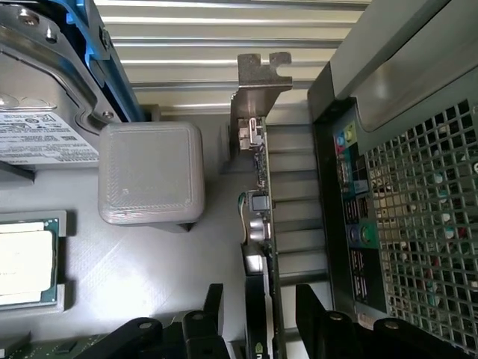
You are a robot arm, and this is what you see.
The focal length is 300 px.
Q: So that the arms' paths don't cross, which object should the left-hand arm in the image handle, the gpu or the pale grey block located at (149,171)?
A: the pale grey block
Q: Were this image turned on its side counterclockwise, would the blue carrier be shown above or below the processor?
A: above
Q: If a sonar at the camera pinged, whose echo would come back first, the blue carrier or the pale grey block located at (149,171)?
A: the pale grey block
Q: Which way, left or right in the camera view, would the gpu need to slide to close the horizontal gap with the pale grey block located at (149,171)?
A: left
Q: Say someone nudges the blue carrier straight away from the middle of the picture. Would it slide left or right?
A: left
Q: A gripper starting at the camera moves straight at a fixed speed. Which of the blue carrier or the pale grey block located at (149,171) takes less time to reach?
A: the pale grey block
